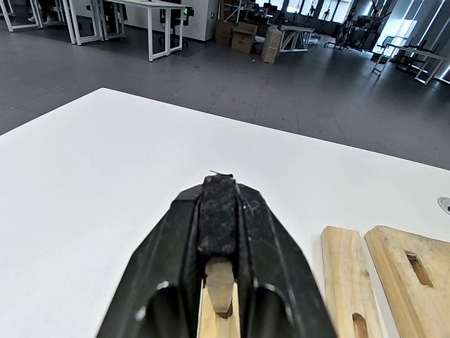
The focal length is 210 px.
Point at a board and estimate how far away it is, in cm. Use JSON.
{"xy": [350, 302], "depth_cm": 17.5}
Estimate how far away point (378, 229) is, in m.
0.24
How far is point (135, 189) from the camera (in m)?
0.27
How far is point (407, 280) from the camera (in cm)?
19.3
